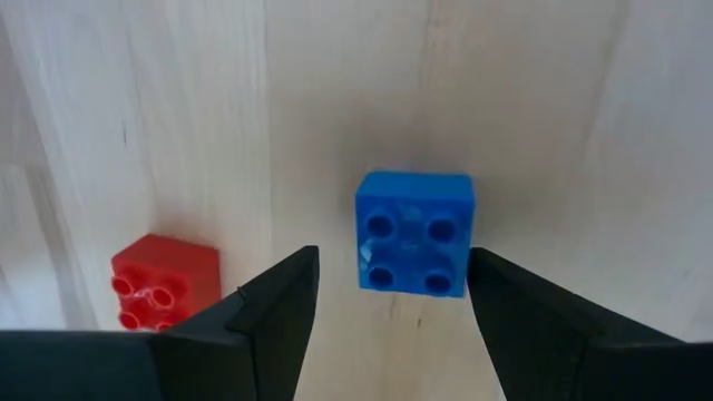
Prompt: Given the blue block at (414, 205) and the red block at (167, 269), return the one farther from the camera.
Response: The red block is the farther one.

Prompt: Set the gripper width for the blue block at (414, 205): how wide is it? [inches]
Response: It measures about 1.2in.

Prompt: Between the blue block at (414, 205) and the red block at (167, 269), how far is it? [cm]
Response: Close to 9.4cm.

